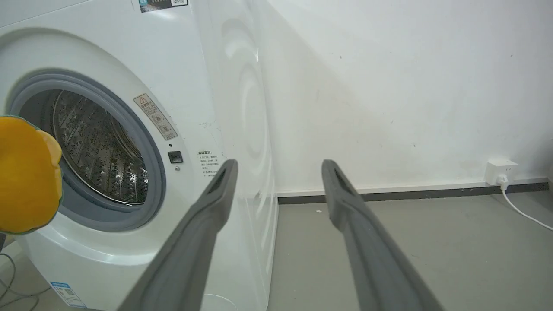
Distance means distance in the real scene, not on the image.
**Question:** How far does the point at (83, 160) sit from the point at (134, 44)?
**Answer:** 437 mm

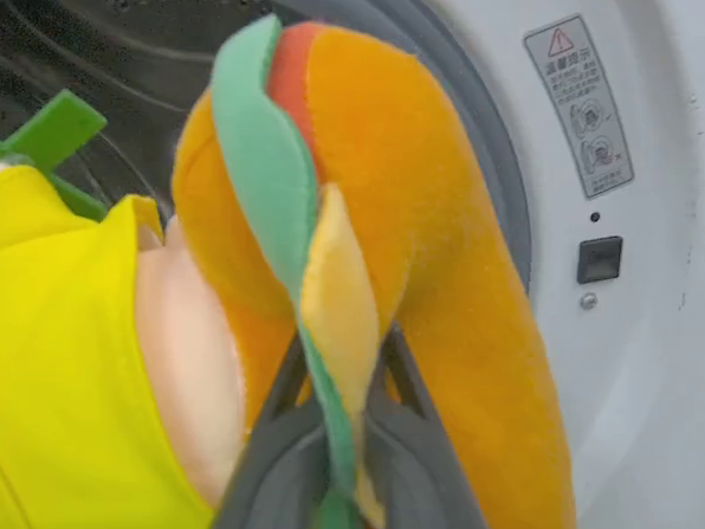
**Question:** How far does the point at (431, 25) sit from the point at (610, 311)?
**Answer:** 171 mm

